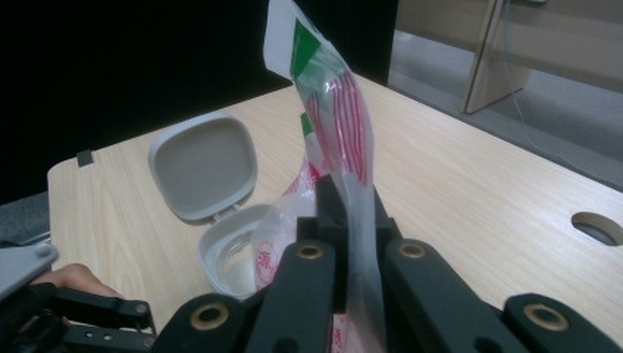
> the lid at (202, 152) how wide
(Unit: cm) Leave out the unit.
7.3
